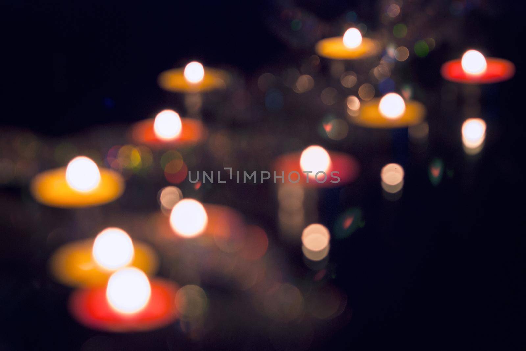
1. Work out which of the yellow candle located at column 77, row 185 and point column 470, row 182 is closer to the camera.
I'd say the yellow candle located at column 77, row 185.
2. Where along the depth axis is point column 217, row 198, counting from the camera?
It's 68.1 cm away.
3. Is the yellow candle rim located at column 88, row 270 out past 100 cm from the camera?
no
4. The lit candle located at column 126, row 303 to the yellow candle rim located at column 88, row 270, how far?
They're about 6.6 cm apart.
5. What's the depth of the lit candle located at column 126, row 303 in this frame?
It's about 45.2 cm away.
